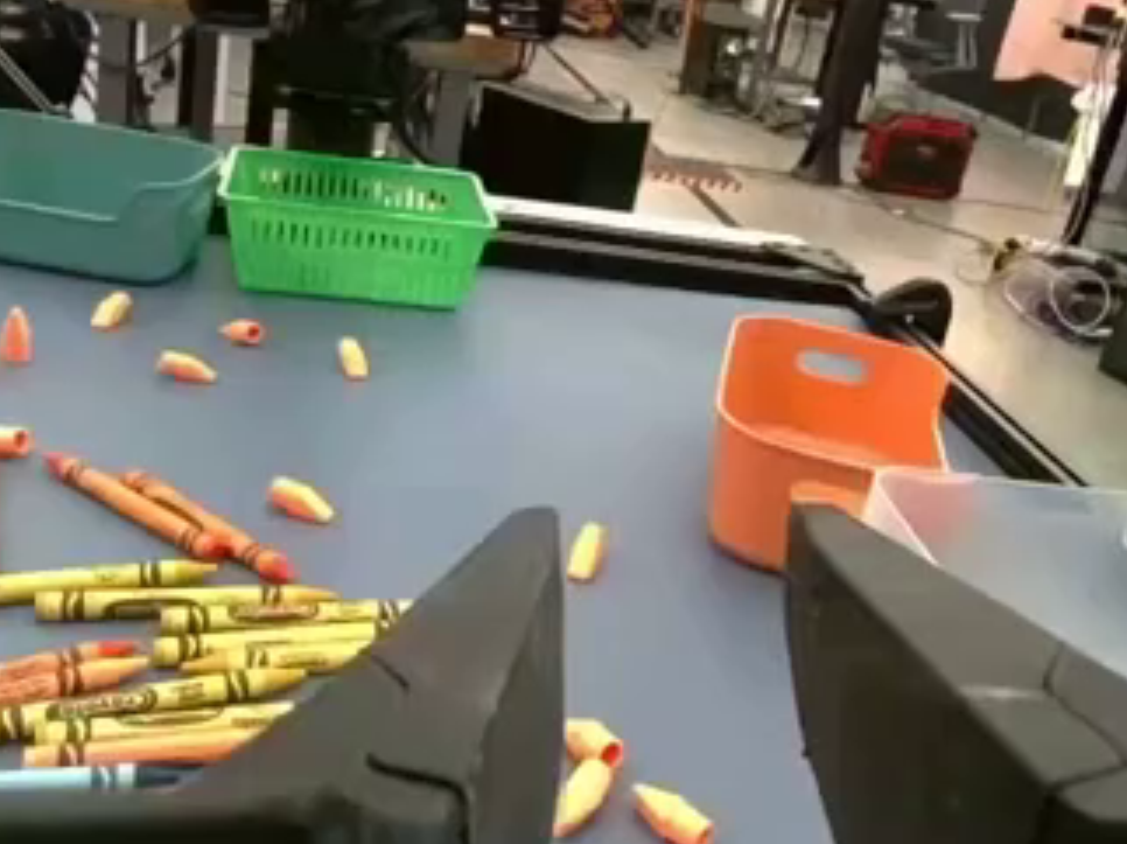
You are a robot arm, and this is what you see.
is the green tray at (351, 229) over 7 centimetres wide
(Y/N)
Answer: Y
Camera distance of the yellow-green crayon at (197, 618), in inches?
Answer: about 13.9 inches
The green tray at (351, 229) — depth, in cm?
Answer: about 62.4 centimetres
